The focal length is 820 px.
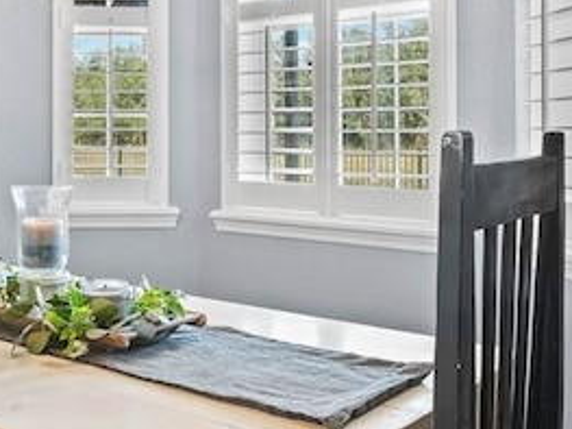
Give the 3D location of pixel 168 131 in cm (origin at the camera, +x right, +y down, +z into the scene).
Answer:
(-48, -34, 336)

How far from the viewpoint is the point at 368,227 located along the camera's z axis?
3006 mm

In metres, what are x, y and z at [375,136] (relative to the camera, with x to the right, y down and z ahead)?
(0.30, -0.28, 3.02)

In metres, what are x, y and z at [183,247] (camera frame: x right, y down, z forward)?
(-0.43, 0.14, 3.43)

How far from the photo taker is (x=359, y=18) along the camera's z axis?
119 inches

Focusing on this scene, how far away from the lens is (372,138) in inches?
119

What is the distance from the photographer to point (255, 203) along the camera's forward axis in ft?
10.8

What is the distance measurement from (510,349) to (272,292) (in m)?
1.97

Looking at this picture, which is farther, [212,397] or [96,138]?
[96,138]

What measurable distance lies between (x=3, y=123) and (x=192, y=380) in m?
2.06

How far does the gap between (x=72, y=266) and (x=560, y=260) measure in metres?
2.26

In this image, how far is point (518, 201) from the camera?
1295mm

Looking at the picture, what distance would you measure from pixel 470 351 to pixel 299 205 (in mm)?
2068

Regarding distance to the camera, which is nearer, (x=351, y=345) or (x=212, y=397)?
(x=212, y=397)

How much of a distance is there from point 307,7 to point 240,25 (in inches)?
11.8

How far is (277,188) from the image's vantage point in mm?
3242

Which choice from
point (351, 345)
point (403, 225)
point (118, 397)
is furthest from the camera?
point (403, 225)

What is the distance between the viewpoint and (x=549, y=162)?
1422 mm

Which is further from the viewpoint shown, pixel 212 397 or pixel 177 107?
pixel 177 107

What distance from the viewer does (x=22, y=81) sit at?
3.20m

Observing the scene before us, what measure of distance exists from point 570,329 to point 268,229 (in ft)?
3.91

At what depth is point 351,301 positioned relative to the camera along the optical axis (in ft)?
10.2

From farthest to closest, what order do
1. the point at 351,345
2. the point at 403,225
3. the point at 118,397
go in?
the point at 403,225, the point at 351,345, the point at 118,397
